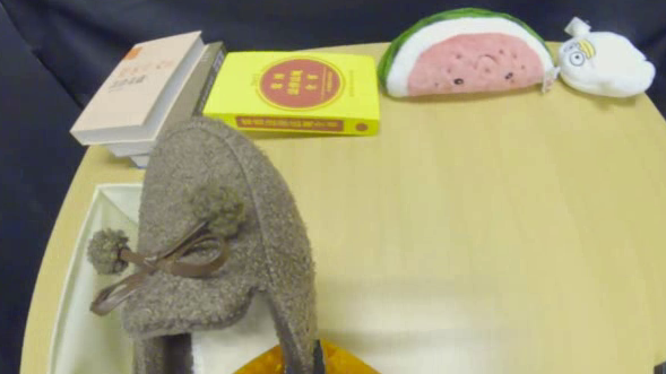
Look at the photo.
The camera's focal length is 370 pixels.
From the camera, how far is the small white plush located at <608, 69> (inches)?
18.1in.
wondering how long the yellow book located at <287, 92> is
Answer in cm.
26.5cm.
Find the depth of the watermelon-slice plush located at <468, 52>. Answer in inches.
19.6in.
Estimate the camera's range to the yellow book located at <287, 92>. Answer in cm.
55.2cm.
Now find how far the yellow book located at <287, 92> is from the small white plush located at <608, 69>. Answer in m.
0.572m.
